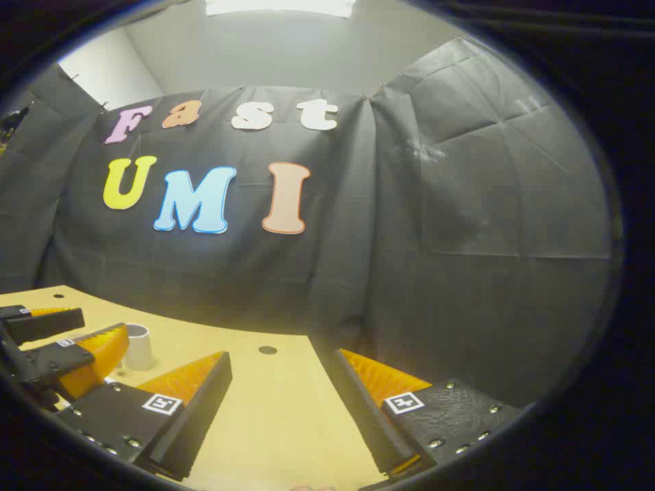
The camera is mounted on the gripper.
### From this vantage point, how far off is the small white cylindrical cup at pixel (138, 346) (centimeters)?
25.9 cm

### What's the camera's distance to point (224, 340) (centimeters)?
50.5 cm

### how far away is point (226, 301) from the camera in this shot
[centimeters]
71.0 cm

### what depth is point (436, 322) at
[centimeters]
52.6 cm

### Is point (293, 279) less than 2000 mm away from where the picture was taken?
Yes

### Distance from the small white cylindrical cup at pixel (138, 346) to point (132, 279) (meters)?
0.564 m

